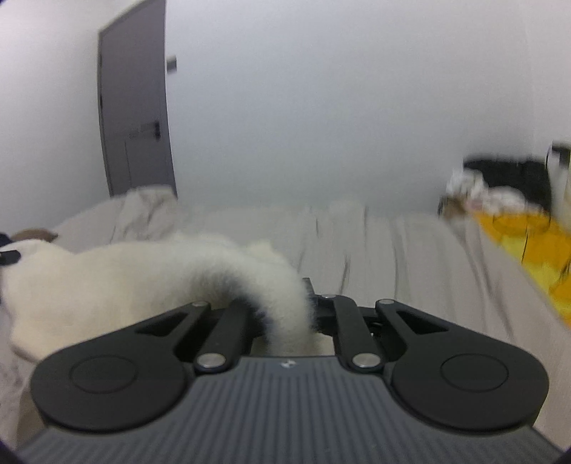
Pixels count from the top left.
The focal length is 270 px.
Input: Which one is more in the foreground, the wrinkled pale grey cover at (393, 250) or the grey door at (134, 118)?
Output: The closer one is the wrinkled pale grey cover.
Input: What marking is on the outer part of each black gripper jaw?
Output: An oval outline
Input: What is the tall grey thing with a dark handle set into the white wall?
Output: It is a door.
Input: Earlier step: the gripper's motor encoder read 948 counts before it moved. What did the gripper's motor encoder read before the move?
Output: It read 948 counts.
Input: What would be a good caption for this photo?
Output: A black gripper with white fabric draped near its jaws, above a pale surface in a white-walled room.
